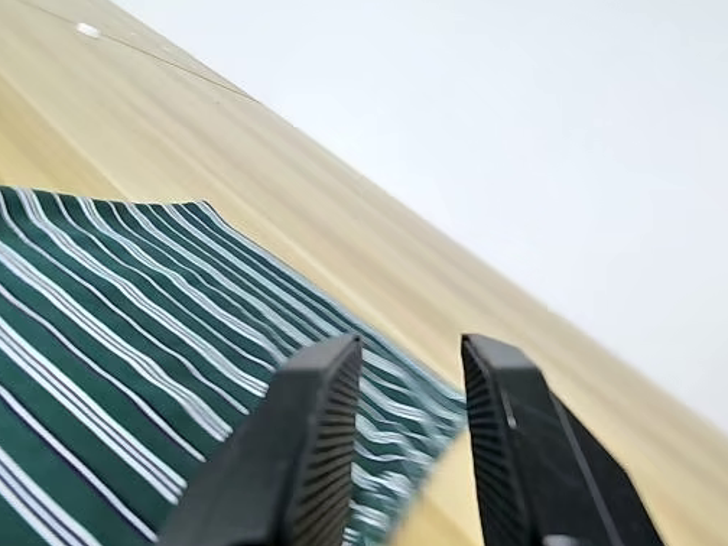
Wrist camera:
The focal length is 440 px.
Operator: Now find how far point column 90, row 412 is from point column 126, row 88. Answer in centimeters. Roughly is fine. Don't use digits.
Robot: forty-three centimetres
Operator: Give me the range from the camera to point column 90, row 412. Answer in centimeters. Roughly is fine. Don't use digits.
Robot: seventeen centimetres
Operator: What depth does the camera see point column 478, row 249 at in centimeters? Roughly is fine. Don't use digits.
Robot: sixty-five centimetres
